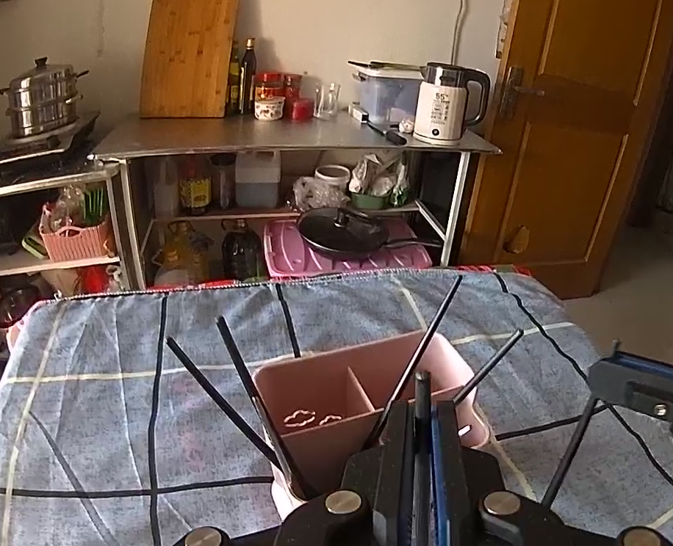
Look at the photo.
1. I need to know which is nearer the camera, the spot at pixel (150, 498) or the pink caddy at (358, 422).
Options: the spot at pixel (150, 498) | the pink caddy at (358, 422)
the pink caddy at (358, 422)
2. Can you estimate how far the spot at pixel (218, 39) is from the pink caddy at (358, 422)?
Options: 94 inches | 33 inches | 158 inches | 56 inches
56 inches
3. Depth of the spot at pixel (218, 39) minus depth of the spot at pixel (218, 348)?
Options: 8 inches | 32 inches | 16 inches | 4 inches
32 inches
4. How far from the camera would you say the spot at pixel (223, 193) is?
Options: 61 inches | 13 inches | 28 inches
61 inches
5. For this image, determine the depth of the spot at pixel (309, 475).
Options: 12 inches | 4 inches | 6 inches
12 inches
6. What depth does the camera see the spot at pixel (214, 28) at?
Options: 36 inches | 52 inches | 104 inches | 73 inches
52 inches
